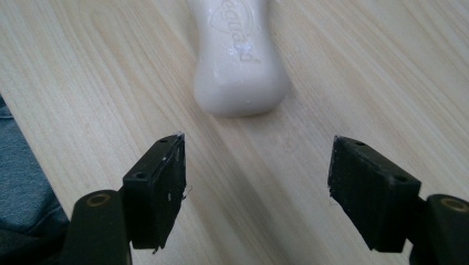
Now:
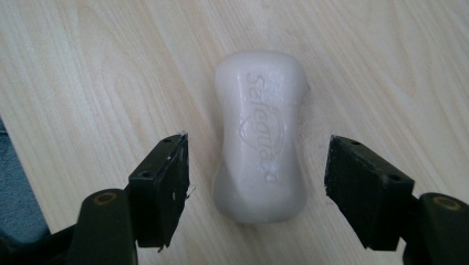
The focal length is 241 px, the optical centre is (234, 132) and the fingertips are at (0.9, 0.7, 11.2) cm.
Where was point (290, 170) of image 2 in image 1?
[264, 49]
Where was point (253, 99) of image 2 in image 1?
out of view
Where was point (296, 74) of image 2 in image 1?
out of view
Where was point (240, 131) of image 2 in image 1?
[211, 21]
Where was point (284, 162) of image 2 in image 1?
[257, 42]
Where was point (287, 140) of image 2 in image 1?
[256, 24]
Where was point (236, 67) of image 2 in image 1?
out of view
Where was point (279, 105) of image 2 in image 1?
out of view
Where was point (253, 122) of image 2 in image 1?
[222, 12]
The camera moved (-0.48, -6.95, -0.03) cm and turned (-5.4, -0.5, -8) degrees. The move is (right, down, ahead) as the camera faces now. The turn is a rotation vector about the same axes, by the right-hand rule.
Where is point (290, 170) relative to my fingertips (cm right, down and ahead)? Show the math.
Match in image 1: (264, 49)
Lens distortion: small
With the camera's turn undone = (264, 49) rotated by (5.4, 0.5, 8) degrees = (281, 28)
Shift in y = 28 − 170 = -142 px
Pixels from centre = 28 − 132 = -104 px
Depth = (focal length × move down − pixels from centre × move ahead) / shift = (241 × (-6.95) − (-104) × (-0.03)) / (-142) = (-1674.95 − 3.12) / (-142) = -1678.07 / (-142) = 11.8 cm
Right of the camera = (x − centre x) × depth / focal length = (290 − 234) × 11.8 / 241 = 2.7 cm
Down from the camera = (y − centre y) × depth / focal length = (170 − 132) × 11.8 / 241 = 1.9 cm
From the fingertips = (right, down, depth) − fingertips = (2.7, 1.9, 11.8) − (0.9, 0.7, 11.2) = (1.8, 1.2, 0.6) cm
Would the fingertips close on that exact spot? maybe
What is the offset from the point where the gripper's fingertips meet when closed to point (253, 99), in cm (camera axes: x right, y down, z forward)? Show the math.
Match in image 1: out of view, so can't triangulate
Depth by eye ≈ 11.8 cm
Right of the camera = (x − centre x) × depth / focal length = (253 − 234) × 11.8 / 241 = 0.9 cm
Down from the camera = (y − centre y) × depth / focal length = (99 − 132) × 11.8 / 241 = -1.6 cm
From the fingertips = (right, down, depth) − fingertips = (0.9, -1.6, 11.8) − (0.9, 0.7, 11.2) = (0.0, -2.3, 0.6) cm
Would the fingertips close on that exact spot? no
